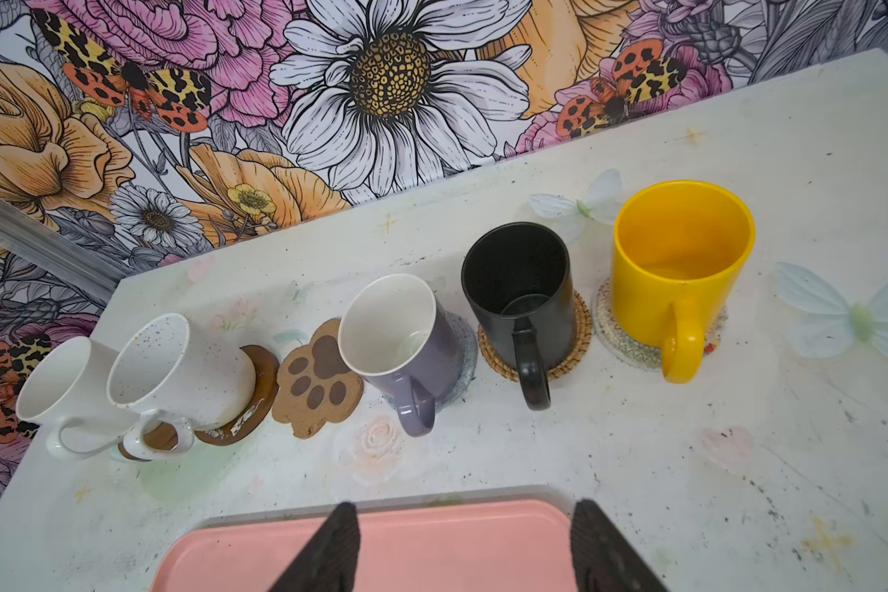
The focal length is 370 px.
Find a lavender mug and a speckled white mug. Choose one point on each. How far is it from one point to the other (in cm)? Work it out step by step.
Lavender mug: at (382, 332), depth ≈ 34.5 cm
Speckled white mug: at (182, 377), depth ≈ 32.9 cm
Difference across the image ≈ 18.0 cm
Depth difference = 34.5 - 32.9 = 1.6 cm
Distance = √(difference across the image² + depth difference²) = √(18.0² + 1.6²) = 18.1 cm
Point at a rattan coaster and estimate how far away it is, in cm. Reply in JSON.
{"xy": [574, 359], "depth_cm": 32.5}
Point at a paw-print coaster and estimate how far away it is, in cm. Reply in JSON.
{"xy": [320, 389], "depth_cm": 39.0}
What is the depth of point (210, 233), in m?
0.614
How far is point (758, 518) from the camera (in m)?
0.239
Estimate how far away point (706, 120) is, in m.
0.417
